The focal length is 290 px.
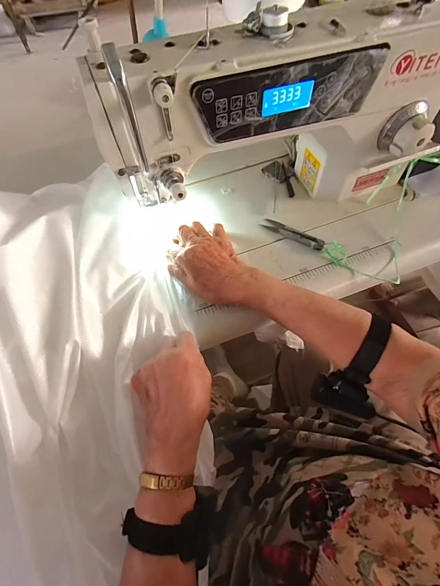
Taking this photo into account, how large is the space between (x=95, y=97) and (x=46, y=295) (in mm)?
207

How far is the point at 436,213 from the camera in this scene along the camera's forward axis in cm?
43.5

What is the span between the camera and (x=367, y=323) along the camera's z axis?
30.7cm

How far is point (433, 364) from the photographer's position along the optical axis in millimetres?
276

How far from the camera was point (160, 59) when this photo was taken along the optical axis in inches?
11.03

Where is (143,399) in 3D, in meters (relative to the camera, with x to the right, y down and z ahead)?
(-0.077, 0.109, 0.290)

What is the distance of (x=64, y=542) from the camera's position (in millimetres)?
296

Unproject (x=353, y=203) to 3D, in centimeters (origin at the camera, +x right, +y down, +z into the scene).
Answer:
(20.8, -13.8, 46.1)

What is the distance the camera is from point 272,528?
1.066 ft

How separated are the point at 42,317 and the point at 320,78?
38.6 cm

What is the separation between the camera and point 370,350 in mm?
299

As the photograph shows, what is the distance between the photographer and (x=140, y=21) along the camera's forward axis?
1651 millimetres

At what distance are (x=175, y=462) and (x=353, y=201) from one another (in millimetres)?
436

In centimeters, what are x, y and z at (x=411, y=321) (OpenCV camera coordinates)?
(61.8, 9.3, 94.2)

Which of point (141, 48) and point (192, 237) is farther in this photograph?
point (192, 237)

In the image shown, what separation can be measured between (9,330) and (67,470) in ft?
0.54

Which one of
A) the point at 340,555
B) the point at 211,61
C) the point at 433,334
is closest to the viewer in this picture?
the point at 340,555

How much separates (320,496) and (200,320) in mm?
235

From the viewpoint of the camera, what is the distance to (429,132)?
364 millimetres

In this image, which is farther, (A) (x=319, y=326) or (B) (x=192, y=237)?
(B) (x=192, y=237)

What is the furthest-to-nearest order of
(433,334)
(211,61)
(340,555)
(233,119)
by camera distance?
(433,334), (233,119), (211,61), (340,555)

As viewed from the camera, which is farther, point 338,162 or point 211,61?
point 338,162

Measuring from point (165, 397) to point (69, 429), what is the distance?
0.12 m
